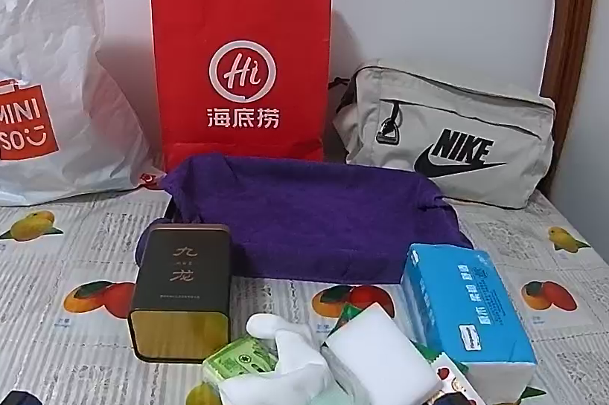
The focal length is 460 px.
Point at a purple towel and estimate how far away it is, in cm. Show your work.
Position in the image: (301, 220)
Endpoints: (169, 209), (463, 234)
Span in pixels = sqrt((463 - 169)^2 + (234 - 209)^2) = 295 px
True span: about 34.4 cm
Depth = focal length * true span / span in pixels = 460 * 34.4 / 295 = 53.6 cm
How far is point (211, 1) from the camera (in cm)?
49.6
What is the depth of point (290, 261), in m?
0.456
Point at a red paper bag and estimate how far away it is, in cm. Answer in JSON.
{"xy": [239, 48], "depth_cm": 53.3}
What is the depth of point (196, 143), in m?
0.617
